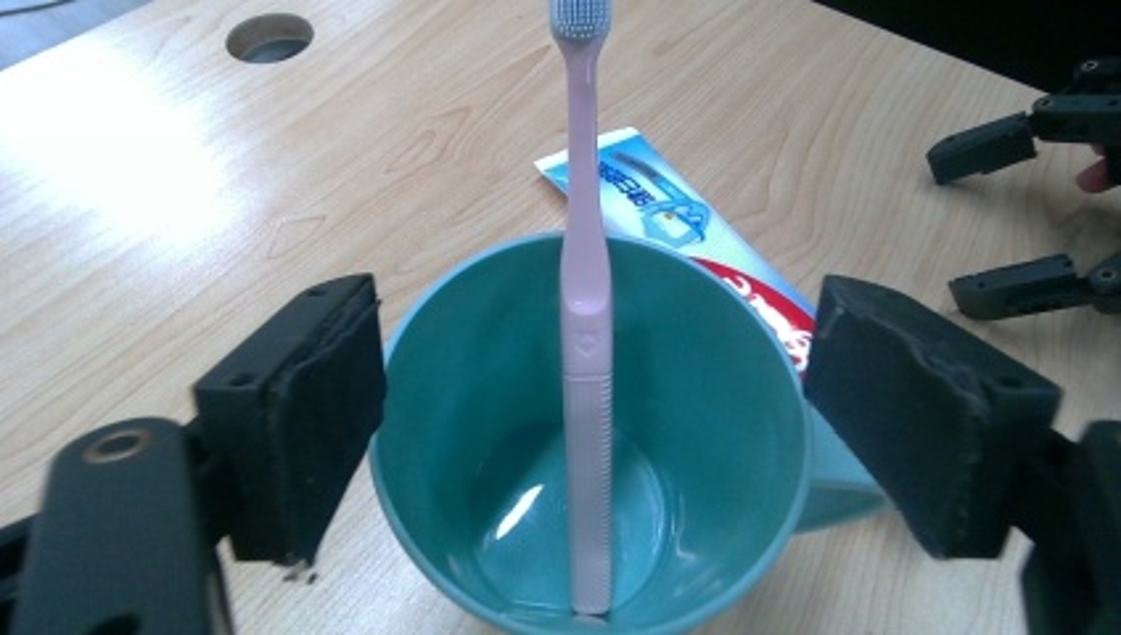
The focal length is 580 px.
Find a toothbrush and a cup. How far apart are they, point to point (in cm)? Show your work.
Toothbrush: at (585, 535), depth ≈ 16.0 cm
Cup: at (736, 469), depth ≈ 14.7 cm
Difference across the image ≈ 4.4 cm
Depth difference = 16.0 − 14.7 = 1.3 cm
Distance = √(difference across the image² + depth difference²) = √(4.4² + 1.3²) = 4.6 cm
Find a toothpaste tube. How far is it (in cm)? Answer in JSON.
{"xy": [657, 210], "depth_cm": 24.3}
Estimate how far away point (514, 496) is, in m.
0.198
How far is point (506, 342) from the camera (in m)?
0.161
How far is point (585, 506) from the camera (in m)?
0.157
